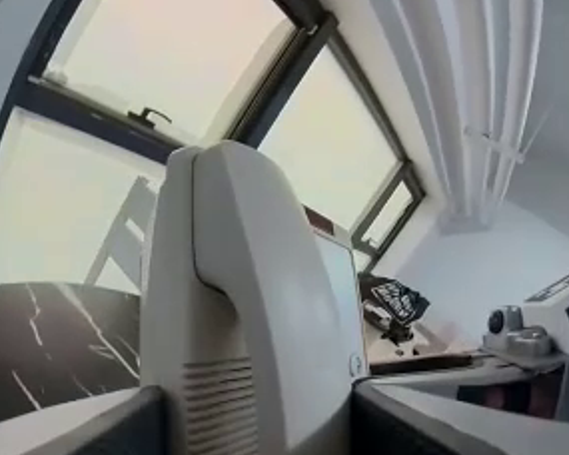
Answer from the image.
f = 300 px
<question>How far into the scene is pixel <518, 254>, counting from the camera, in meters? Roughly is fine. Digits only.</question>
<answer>3.70</answer>
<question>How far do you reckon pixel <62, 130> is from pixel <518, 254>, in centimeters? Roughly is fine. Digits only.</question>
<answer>499</answer>
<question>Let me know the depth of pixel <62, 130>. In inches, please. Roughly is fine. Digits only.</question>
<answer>33</answer>
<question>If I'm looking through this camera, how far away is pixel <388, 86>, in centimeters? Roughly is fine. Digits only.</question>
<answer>161</answer>
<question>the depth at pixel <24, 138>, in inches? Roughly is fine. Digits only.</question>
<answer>30</answer>
